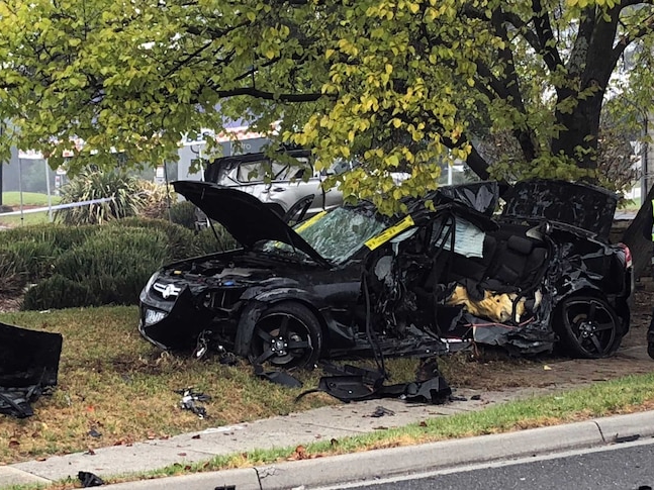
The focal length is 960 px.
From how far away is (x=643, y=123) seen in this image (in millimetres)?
14944

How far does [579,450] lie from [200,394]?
122 inches

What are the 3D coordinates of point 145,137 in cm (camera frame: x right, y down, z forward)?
(-189, -112, 1002)

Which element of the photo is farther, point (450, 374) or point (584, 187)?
point (584, 187)

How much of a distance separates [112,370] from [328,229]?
2.77 meters

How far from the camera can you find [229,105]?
11.6 metres

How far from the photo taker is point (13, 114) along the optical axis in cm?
965

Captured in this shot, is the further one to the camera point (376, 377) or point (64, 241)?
point (64, 241)

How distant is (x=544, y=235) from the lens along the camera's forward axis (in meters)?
9.88

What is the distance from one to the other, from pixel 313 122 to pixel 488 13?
2.41 m

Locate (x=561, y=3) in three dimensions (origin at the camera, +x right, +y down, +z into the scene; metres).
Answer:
(3.17, -3.27, 12.92)

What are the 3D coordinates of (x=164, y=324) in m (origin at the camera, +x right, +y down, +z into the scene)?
(-1.46, 0.72, 8.62)

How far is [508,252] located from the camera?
995 cm

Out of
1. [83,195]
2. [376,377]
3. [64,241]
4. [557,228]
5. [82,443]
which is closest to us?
[82,443]

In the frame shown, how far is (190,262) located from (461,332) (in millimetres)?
2758

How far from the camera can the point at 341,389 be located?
8.21 meters

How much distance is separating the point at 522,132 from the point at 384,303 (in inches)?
142

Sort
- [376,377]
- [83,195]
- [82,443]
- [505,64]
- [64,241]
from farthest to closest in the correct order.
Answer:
[83,195]
[64,241]
[505,64]
[376,377]
[82,443]

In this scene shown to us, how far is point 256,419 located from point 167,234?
8.01 m

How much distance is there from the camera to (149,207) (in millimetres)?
24311

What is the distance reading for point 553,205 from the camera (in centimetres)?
1075

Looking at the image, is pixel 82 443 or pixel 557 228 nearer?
pixel 82 443

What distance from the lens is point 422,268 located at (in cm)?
928
